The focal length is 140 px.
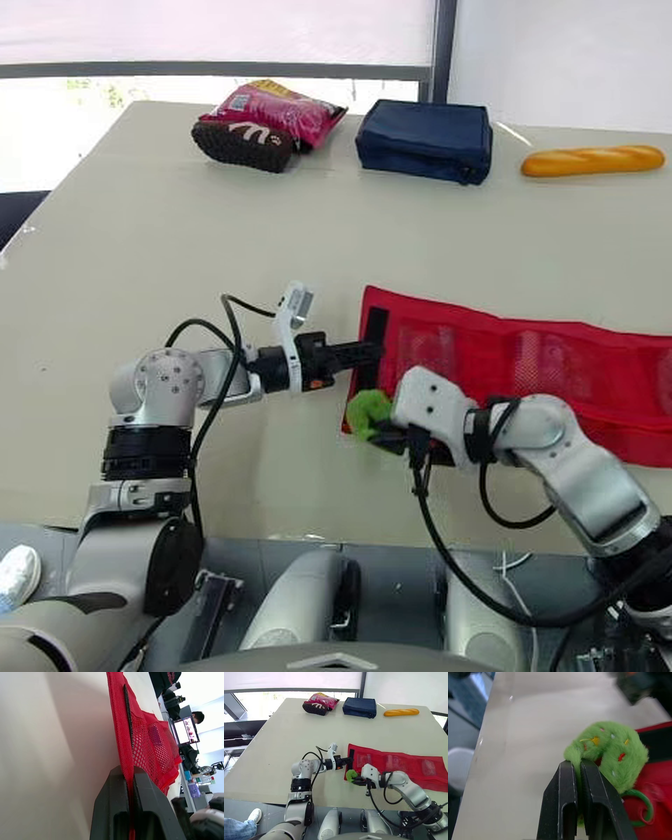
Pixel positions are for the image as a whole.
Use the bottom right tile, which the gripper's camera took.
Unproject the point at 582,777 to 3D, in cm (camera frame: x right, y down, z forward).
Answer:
(1.2, 1.2, 7.6)

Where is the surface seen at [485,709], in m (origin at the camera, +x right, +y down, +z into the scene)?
(-0.092, -0.057, 0.167)

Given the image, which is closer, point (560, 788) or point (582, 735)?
point (560, 788)

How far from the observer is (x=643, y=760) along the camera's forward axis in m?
0.079

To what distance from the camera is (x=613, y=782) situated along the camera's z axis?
0.080 m

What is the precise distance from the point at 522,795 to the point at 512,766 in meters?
0.030

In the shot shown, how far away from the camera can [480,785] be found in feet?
0.384

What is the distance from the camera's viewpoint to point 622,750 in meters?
0.082

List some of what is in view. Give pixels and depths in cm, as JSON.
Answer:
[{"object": "fuzzy green toy", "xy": [613, 754], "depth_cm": 8.5}]

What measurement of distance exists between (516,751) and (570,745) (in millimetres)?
63

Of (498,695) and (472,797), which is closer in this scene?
(472,797)

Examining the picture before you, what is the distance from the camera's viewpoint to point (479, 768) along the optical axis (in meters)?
0.126

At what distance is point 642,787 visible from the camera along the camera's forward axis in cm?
8.5

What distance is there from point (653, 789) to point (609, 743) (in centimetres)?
3.8

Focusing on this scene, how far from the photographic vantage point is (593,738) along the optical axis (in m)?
0.091

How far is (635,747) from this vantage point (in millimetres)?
80

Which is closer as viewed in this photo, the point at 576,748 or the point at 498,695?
the point at 576,748

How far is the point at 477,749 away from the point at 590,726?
113 millimetres
